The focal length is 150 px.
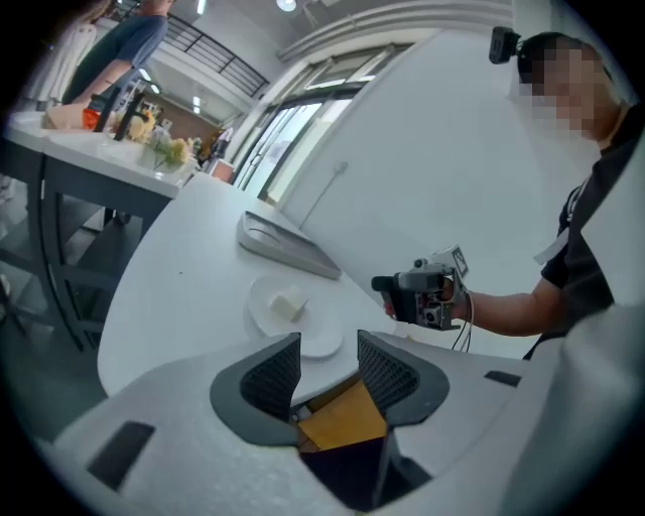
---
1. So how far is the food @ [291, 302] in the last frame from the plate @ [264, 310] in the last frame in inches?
about 1.6 inches
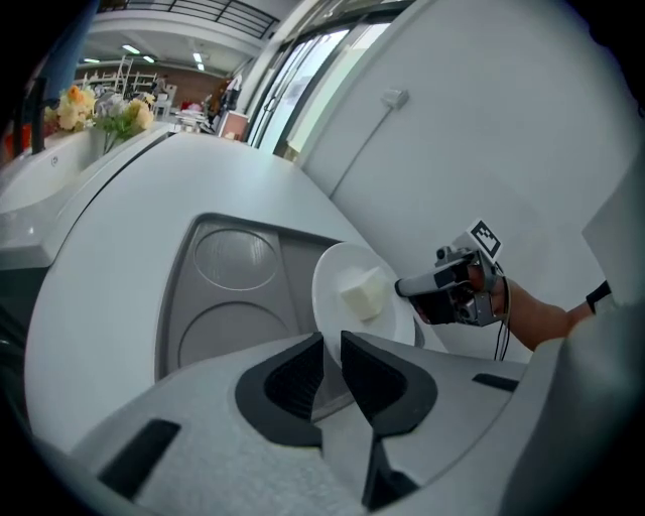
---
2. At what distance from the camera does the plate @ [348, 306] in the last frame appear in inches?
about 5.8 inches
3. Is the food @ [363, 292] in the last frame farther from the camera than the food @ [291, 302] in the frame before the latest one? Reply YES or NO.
NO
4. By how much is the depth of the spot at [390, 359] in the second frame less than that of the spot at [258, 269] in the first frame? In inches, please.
8.6 inches
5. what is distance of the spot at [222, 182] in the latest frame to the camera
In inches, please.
about 11.1 inches
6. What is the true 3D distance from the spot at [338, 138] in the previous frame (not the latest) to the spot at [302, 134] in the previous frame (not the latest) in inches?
about 48.4 inches
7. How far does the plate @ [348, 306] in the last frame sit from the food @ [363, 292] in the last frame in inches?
about 0.8 inches
